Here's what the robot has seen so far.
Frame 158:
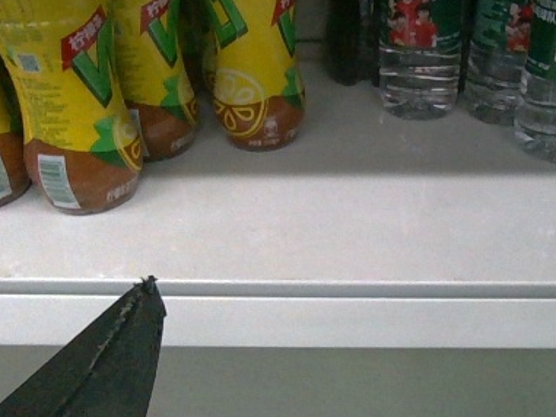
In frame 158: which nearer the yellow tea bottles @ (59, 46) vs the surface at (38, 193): yellow tea bottles @ (59, 46)
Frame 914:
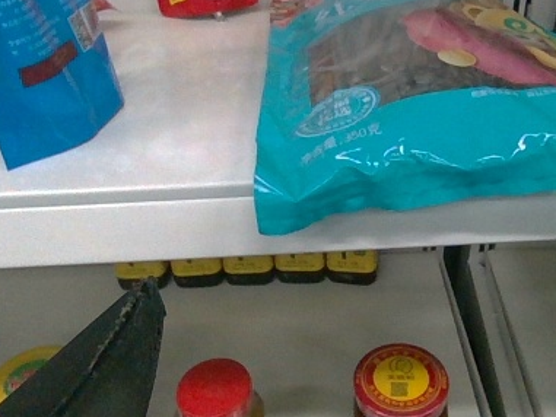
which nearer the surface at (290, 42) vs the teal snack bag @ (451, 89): teal snack bag @ (451, 89)
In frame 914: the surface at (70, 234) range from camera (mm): 301
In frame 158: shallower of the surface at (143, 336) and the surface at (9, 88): surface at (143, 336)
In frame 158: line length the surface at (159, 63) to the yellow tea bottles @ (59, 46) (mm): 87
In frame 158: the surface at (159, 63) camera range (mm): 396
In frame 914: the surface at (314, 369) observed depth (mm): 597
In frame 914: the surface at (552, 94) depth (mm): 261
